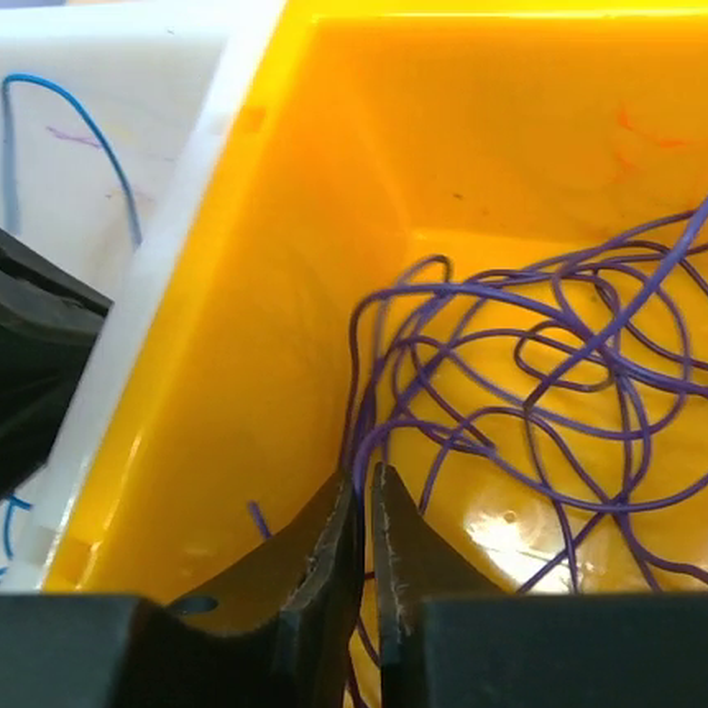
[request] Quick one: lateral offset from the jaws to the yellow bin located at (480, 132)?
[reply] Best guess: 2.7 cm right.
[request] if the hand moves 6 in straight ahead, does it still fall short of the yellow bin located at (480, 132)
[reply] No.
